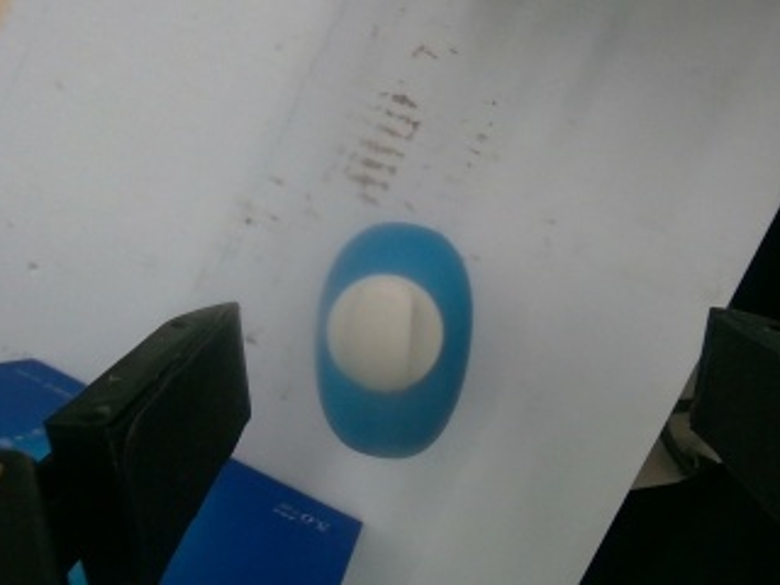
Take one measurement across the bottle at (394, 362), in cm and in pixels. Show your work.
Physical span ~ 7.9 cm
Opposite edges: (394, 225), (394, 457)
Apparent span = 457 - 225 = 232 px
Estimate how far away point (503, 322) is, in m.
0.336
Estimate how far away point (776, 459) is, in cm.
7.6
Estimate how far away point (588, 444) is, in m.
0.334
